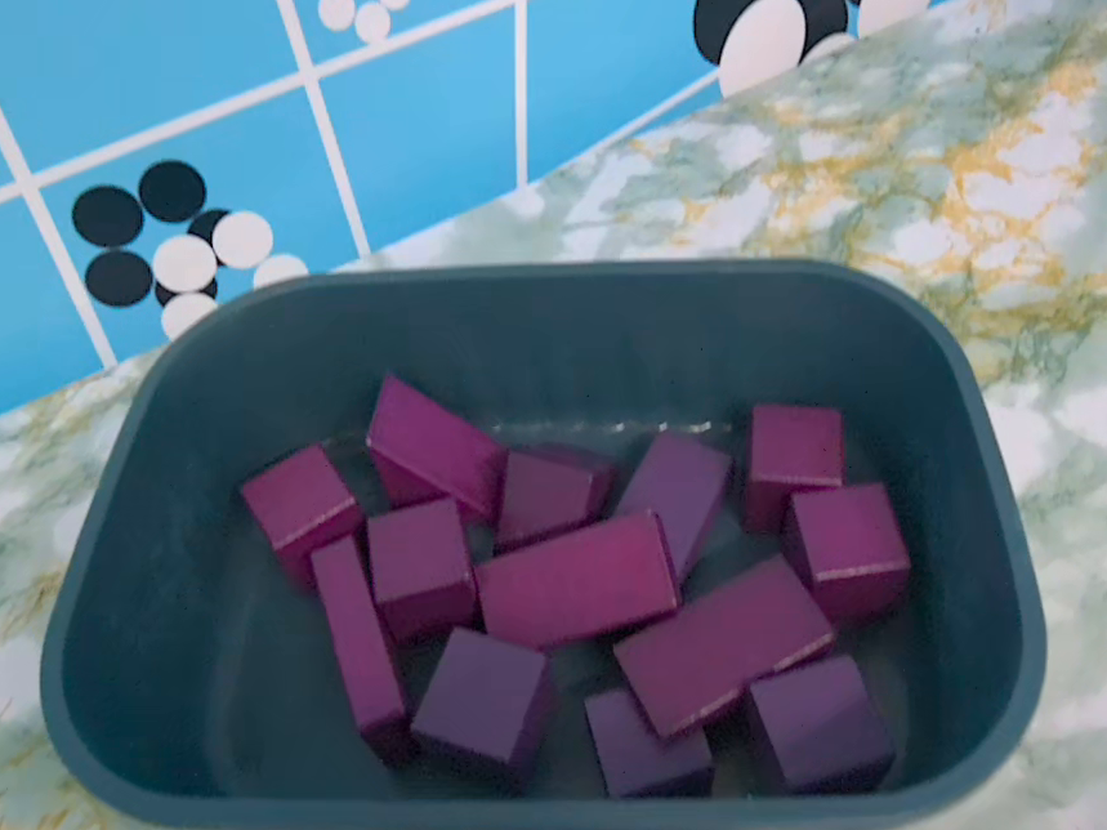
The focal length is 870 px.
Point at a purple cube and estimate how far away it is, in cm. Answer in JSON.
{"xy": [820, 731], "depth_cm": 22.8}
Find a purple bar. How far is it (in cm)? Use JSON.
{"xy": [751, 629], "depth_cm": 24.7}
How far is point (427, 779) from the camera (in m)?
0.256
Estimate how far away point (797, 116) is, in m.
0.424
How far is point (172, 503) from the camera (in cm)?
26.1
